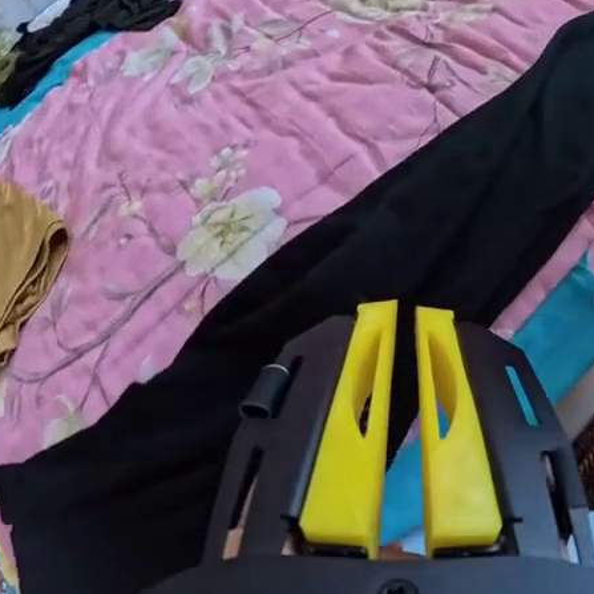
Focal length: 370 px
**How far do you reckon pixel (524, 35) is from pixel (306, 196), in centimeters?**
39.7 centimetres or so.

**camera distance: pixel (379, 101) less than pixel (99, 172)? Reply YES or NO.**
YES.

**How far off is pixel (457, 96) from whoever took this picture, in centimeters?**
Looks like 37.9 centimetres.

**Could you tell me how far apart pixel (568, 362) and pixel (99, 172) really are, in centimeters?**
I'd say 65.0 centimetres.

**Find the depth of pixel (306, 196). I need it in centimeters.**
It's 38.1 centimetres away.

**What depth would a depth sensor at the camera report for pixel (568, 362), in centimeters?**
Roughly 30.8 centimetres from the viewpoint.

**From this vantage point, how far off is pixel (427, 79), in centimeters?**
Depth: 40.1 centimetres.

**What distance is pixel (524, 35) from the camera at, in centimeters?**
Maybe 38.4 centimetres.

